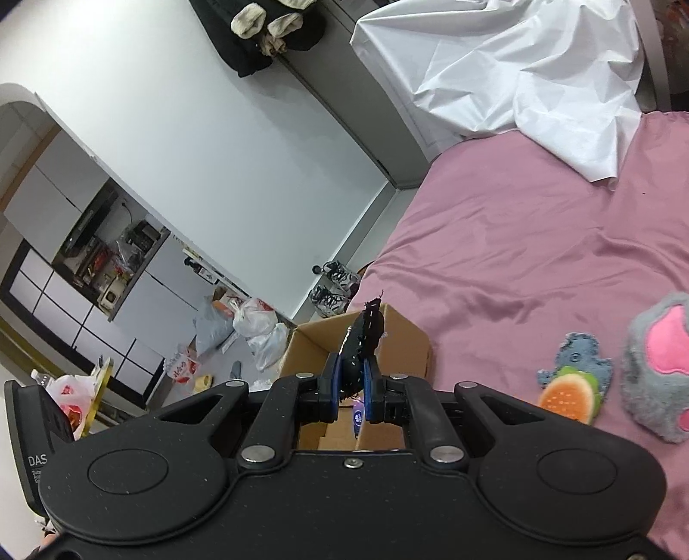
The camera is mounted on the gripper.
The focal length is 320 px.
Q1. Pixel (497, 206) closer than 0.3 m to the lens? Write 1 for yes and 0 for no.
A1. 0

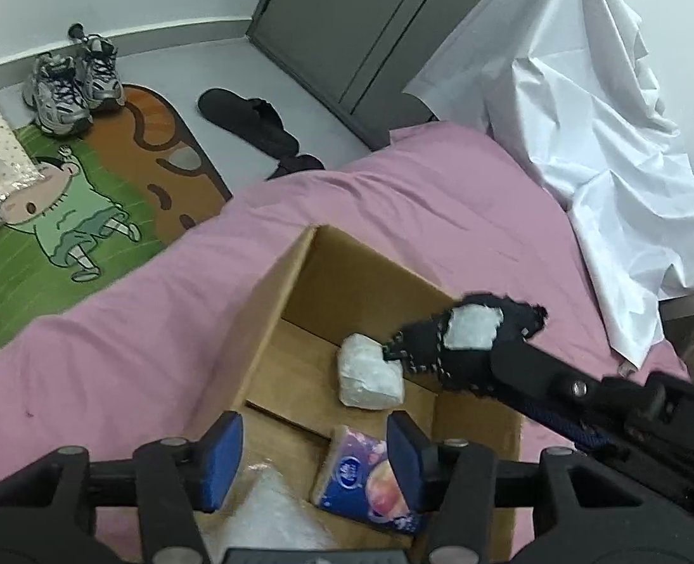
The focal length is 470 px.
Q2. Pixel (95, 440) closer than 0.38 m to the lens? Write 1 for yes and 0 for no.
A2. 1

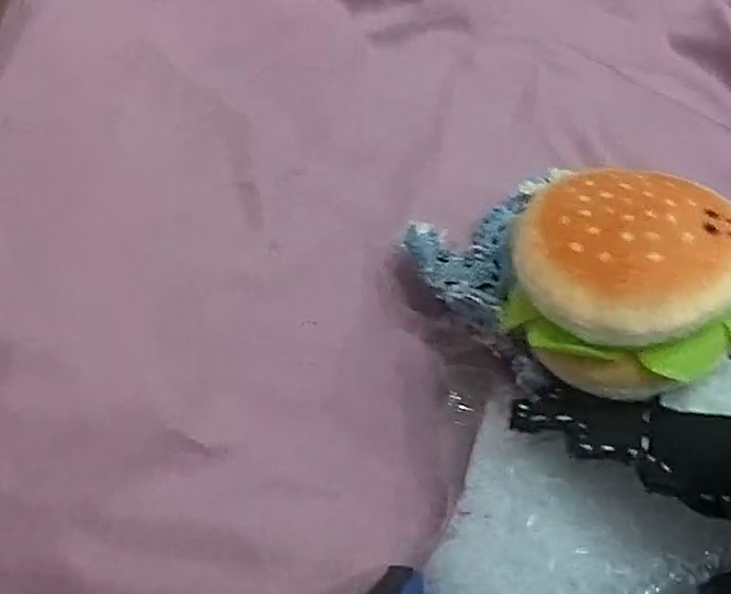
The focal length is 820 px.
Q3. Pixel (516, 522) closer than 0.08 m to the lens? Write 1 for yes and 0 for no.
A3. 0

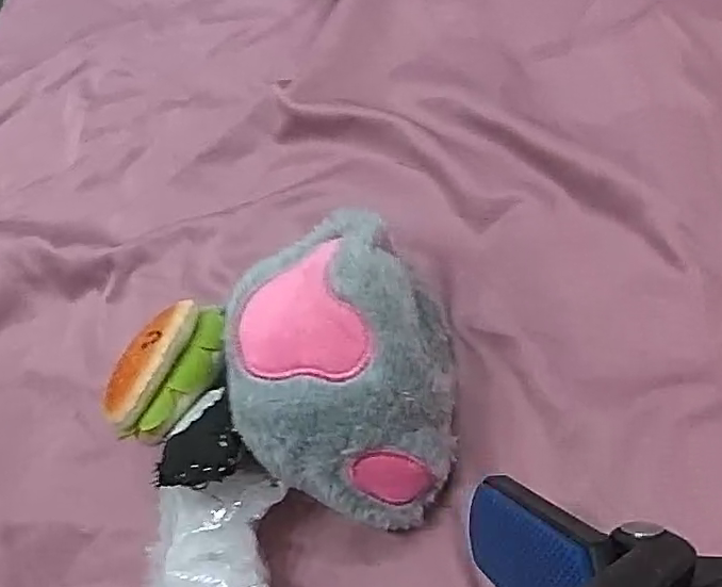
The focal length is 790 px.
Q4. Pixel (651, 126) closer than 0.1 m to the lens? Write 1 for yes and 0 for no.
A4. 0

